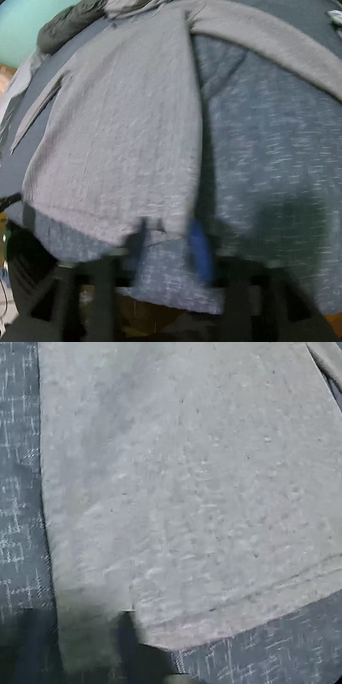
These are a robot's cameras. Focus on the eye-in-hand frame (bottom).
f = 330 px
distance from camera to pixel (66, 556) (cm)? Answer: 17.8 centimetres
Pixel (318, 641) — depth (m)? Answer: 0.266 metres
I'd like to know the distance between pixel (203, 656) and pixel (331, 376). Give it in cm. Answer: 54.1 centimetres
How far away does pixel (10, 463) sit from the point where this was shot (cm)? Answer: 18.0 centimetres
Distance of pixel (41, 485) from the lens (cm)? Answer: 18.5 centimetres
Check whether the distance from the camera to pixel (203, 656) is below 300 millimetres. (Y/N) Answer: Y
